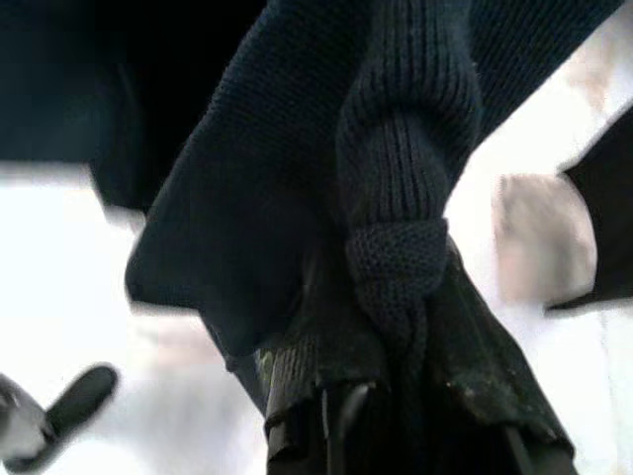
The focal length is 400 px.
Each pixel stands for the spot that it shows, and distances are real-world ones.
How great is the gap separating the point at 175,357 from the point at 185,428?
0.357 ft

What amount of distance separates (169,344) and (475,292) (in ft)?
2.206

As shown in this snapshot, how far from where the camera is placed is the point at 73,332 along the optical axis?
64.4cm

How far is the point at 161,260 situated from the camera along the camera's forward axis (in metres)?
0.124

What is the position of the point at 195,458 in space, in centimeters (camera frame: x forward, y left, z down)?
(60.4, 18.6, 34.6)

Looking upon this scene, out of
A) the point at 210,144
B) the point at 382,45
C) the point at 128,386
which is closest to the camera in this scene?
the point at 382,45

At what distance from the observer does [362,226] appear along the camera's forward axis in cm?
6.0

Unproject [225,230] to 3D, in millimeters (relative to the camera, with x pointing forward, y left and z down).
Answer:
(108, 25, 0)

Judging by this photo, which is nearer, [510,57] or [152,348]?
[510,57]

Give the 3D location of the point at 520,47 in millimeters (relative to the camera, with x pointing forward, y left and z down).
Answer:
(68, -34, -31)

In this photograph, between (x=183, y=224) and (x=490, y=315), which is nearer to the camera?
(x=490, y=315)

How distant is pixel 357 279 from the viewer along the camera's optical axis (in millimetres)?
61

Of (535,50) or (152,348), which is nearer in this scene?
(535,50)

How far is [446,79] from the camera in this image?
56mm

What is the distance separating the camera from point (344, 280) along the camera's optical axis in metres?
0.065

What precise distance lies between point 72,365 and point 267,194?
685 millimetres

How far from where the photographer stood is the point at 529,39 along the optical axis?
0.220ft

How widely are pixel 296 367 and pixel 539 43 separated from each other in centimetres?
6.6

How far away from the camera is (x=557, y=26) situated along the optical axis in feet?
0.217

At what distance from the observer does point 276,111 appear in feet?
0.250

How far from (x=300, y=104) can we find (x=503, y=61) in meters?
0.036

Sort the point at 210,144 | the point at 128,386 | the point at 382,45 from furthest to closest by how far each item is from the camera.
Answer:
the point at 128,386, the point at 210,144, the point at 382,45

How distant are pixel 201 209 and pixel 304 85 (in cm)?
4.6
